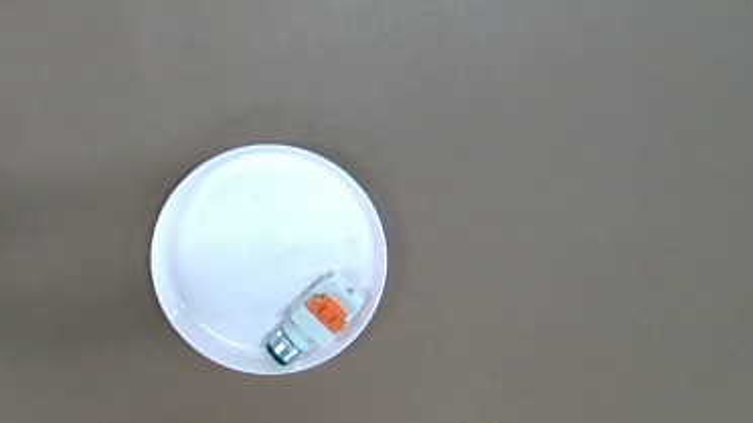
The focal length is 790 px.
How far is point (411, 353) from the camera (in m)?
0.640
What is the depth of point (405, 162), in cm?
61.9
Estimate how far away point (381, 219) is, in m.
0.625
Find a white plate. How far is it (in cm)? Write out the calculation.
Position in the image: (268, 217)
Opposite edges: (152, 260), (385, 260)
Apparent size = 385 - 152 = 233 px
Real size: about 18.3 cm
Depth = focal length * real size / apparent size = 790 * 18.3 / 233 = 62.0 cm
